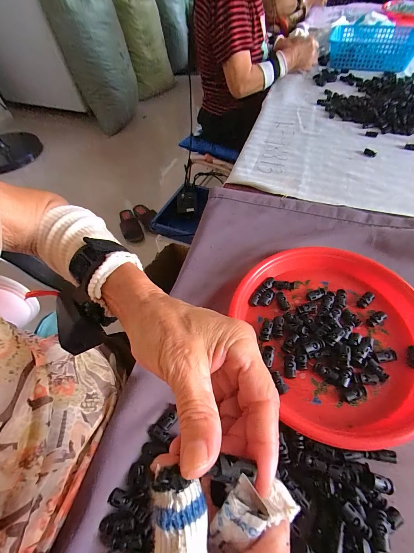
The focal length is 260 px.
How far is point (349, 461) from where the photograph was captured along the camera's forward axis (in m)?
0.246

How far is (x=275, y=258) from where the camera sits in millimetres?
385

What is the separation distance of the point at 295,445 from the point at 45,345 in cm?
29.9

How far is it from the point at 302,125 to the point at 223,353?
0.727 metres

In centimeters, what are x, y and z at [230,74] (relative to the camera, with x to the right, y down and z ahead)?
(7.9, -63.6, 81.7)

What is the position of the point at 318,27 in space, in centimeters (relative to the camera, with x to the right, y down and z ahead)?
(57.0, -125.0, 127.4)

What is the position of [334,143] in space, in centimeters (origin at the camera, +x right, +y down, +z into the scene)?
(31.3, -32.2, 60.9)

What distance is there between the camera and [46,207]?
27.7cm

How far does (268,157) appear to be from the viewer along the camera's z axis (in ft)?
1.944

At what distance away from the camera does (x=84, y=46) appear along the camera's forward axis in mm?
1579

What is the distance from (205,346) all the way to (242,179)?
477 millimetres

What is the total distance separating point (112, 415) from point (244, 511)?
0.221 m

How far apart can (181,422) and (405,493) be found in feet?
0.885

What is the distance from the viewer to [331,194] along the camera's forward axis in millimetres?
497

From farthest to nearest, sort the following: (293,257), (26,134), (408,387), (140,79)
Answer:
(140,79)
(26,134)
(293,257)
(408,387)

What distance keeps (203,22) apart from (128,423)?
1102 mm

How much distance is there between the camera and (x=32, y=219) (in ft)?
0.861

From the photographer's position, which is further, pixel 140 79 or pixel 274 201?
pixel 140 79

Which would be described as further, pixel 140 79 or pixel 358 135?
pixel 140 79

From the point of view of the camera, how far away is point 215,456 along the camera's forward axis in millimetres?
115

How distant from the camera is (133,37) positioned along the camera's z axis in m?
1.838

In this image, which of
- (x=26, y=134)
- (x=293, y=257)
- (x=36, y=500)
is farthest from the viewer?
(x=26, y=134)
